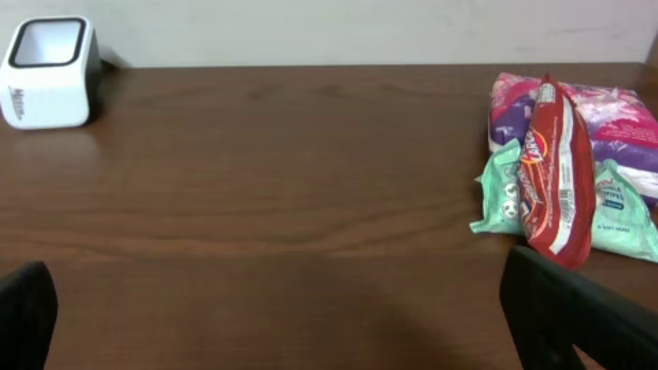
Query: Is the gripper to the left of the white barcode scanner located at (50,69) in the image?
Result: no
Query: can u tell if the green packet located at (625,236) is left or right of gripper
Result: right
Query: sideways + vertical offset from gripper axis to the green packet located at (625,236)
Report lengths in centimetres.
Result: right by 24.7 centimetres; down by 12.0 centimetres
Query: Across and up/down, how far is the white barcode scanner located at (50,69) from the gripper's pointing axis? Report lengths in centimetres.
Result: left by 22.1 centimetres; down by 5.4 centimetres
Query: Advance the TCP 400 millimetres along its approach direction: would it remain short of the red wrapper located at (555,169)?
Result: no
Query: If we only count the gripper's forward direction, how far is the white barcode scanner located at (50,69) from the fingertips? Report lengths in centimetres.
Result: 35.8 centimetres
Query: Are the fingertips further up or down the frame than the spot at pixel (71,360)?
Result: up
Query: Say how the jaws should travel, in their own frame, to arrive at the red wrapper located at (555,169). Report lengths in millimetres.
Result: right by 198 millimetres; down by 78 millimetres; forward by 197 millimetres
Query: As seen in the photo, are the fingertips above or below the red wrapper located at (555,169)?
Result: below
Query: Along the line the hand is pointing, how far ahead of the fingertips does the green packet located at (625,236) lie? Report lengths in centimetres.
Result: 17.8 centimetres
